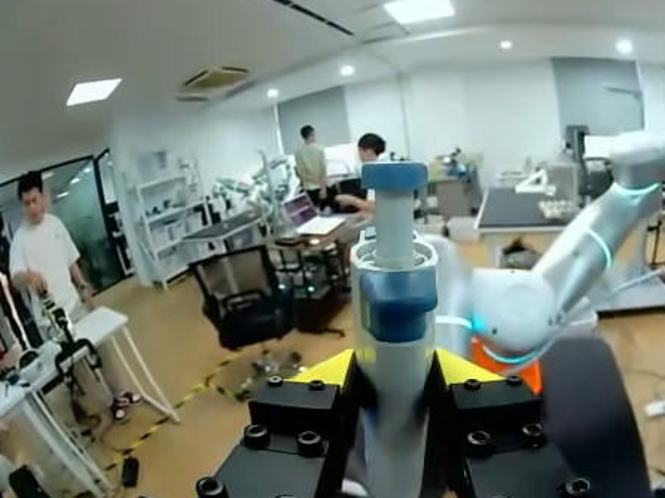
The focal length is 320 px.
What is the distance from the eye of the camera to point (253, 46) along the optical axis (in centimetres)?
288.0

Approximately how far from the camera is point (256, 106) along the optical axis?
5833 mm

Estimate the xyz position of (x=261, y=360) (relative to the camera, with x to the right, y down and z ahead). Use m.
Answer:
(-0.503, 0.749, 2.021)

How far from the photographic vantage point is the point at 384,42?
321.8 centimetres

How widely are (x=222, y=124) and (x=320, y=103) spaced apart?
192.1 centimetres

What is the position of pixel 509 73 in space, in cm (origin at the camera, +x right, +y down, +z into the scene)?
(271.9, -283.5, 389.6)

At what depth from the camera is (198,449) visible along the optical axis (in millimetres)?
1405

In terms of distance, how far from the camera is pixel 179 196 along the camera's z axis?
4.60m

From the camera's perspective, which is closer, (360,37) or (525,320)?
(525,320)

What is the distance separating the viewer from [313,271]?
2.87 m

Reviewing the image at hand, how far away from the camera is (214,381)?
2.01 metres

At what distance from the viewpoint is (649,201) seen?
335 millimetres

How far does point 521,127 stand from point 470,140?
89.6 centimetres

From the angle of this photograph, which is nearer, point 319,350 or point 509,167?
point 319,350

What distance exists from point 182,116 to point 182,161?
0.76 m

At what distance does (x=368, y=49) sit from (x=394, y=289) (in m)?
4.12

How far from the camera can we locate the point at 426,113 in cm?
478.8

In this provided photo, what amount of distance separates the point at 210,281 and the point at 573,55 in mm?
5621

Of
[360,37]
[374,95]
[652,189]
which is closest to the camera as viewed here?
[652,189]

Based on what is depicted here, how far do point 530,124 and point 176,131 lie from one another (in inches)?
225.48

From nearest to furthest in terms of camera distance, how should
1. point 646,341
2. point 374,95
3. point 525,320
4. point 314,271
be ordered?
point 525,320, point 646,341, point 314,271, point 374,95

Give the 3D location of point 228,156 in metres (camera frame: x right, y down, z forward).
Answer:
(-1.946, -1.628, 5.387)

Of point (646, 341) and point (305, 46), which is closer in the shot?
point (646, 341)
